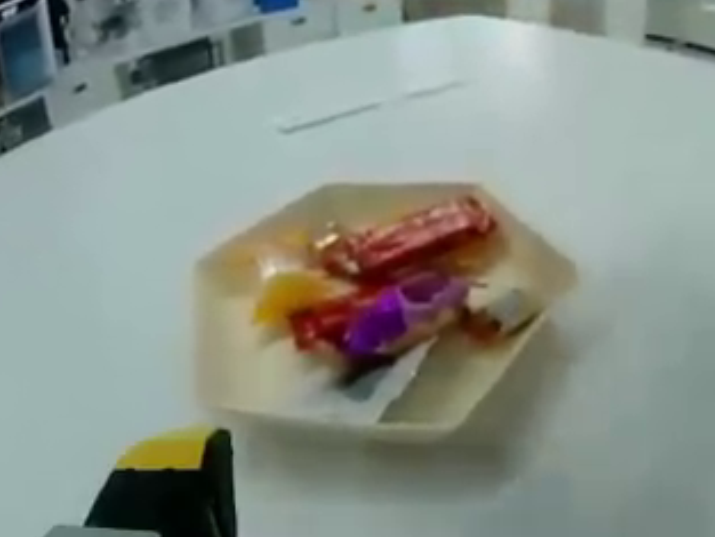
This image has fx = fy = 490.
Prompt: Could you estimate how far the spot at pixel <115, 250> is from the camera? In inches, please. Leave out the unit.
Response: 16.0

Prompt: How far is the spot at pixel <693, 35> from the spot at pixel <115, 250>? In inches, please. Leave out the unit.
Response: 195.1

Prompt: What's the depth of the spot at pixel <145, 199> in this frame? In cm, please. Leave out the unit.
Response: 48.5

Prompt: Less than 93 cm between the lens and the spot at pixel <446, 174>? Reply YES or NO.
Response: YES

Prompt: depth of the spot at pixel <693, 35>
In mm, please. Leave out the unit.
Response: 3373

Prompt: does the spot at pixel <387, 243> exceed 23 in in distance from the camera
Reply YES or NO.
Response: NO

